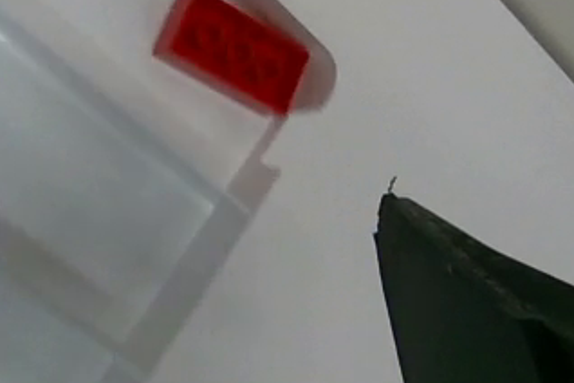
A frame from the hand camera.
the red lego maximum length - 0.066 m
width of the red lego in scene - 0.035 m
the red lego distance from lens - 0.305 m
